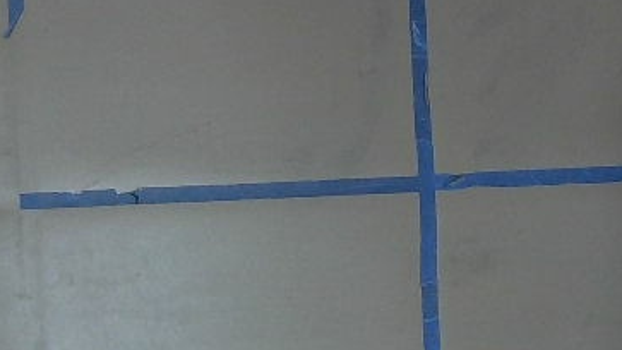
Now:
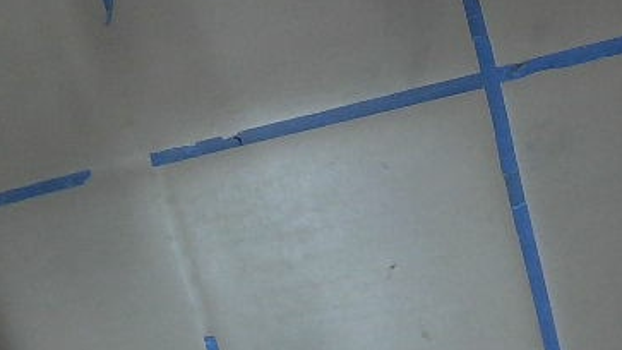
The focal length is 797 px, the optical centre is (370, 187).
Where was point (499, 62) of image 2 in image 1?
[438, 170]
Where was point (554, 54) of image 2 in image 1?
[493, 172]
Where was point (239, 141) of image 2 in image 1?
[135, 198]
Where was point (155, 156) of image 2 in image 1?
[26, 198]
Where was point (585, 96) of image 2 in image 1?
[515, 220]
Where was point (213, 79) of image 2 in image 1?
[120, 125]
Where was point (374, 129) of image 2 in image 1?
[293, 213]
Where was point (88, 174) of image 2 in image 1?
out of view
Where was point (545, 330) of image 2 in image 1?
out of view
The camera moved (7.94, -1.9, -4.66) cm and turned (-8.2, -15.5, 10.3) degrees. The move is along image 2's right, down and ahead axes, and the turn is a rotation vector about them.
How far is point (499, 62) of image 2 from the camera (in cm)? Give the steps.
Match in image 1: (438, 170)
Lens distortion: small
Without the rotation = (438, 170) rotated by (8.2, 15.5, -10.3) degrees = (653, 17)
Disparity in x = 653 - 499 = 154 px
Pixels from centre = 653 - 370 = 283 px
Depth = (focal length * move right - pixels from centre * move ahead) / disparity = (797 * 7.94 - 283 * (-4.66)) / 154 = (6328.18 - (-1318.78)) / 154 = 7646.96 / 154 = 49.7 cm
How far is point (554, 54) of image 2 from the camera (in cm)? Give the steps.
Match in image 1: (493, 172)
Lens distortion: small
Without the rotation = (493, 172) rotated by (8.2, 15.5, -10.3) degrees = (716, 6)
Disparity in x = 716 - 554 = 162 px
Pixels from centre = 716 - 370 = 346 px
Depth = (focal length * move right - pixels from centre * move ahead) / disparity = (797 * 7.94 - 346 * (-4.66)) / 162 = (6328.18 - (-1612.36)) / 162 = 7940.54 / 162 = 49.0 cm
